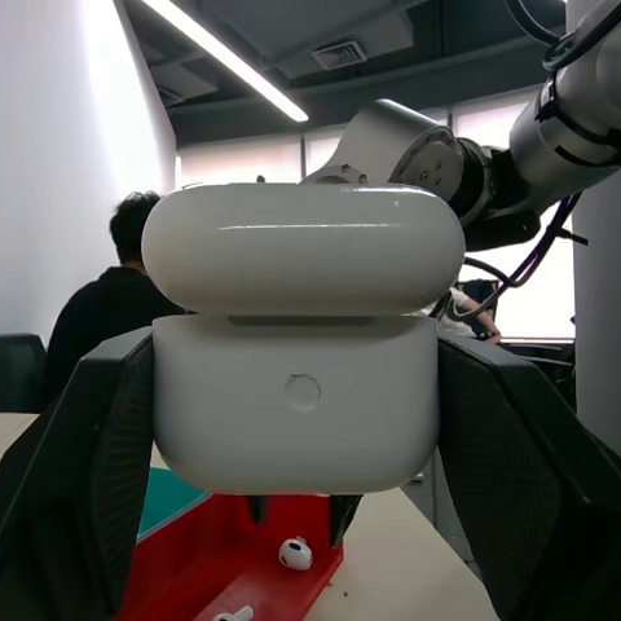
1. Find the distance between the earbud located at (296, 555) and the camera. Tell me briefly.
In this image, the depth of the earbud located at (296, 555) is roughly 29.8 cm.
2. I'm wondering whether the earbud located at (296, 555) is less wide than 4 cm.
yep
